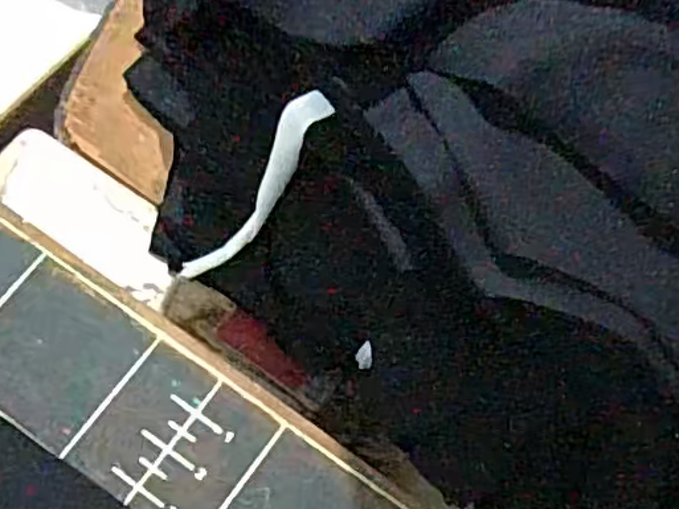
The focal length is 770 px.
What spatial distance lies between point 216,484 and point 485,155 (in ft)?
0.875

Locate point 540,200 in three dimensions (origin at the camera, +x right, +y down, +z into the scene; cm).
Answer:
(12.5, -3.3, 48.0)

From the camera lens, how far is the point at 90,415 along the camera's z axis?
18.90 inches

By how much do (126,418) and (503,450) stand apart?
250 millimetres

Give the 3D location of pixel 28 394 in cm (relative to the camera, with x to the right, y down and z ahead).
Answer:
(-19.9, 9.0, 48.5)

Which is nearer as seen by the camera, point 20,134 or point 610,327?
point 610,327

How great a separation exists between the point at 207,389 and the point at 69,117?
0.341 metres

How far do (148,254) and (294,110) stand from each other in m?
0.265

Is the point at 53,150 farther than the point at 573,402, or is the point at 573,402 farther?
the point at 53,150

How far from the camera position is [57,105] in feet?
2.307

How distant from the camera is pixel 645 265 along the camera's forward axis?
442 millimetres

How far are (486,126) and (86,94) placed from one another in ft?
1.287

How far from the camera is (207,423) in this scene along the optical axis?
0.477 m

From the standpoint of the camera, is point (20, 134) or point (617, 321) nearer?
point (617, 321)

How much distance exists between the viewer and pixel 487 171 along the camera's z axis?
49.7cm

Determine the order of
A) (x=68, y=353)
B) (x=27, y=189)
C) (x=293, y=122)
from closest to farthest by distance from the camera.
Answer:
1. (x=293, y=122)
2. (x=68, y=353)
3. (x=27, y=189)

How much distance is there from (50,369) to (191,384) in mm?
92

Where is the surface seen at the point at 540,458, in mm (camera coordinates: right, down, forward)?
(131, 133, 490)

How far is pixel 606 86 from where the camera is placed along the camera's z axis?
43.5cm

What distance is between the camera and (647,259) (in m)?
0.441

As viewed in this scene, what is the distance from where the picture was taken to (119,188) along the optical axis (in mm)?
680

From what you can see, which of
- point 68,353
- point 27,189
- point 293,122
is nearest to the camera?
point 293,122

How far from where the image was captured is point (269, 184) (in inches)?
19.37
